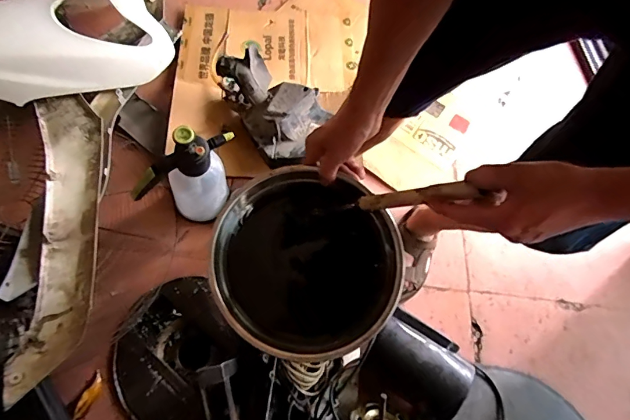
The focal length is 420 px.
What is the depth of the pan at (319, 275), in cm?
58.9
